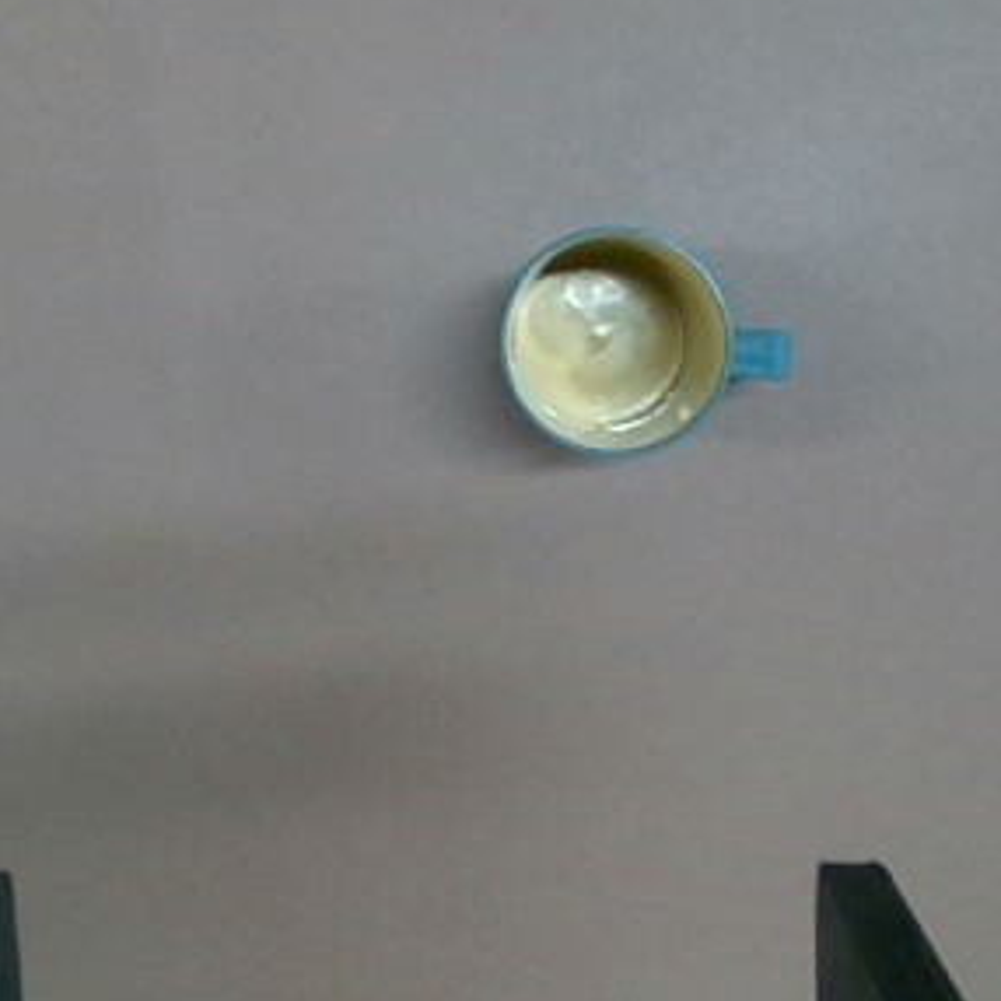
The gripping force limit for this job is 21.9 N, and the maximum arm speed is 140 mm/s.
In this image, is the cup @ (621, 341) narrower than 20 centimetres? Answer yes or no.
Yes.
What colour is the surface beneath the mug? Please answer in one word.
Grey
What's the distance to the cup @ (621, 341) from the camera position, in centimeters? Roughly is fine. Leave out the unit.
57
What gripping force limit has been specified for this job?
21.9 N
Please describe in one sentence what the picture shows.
The picture shows a blue mug with a cream-coloured interior on a plain grey surface, viewed from above, with the dark tips of a gripper visible at the lower edge.
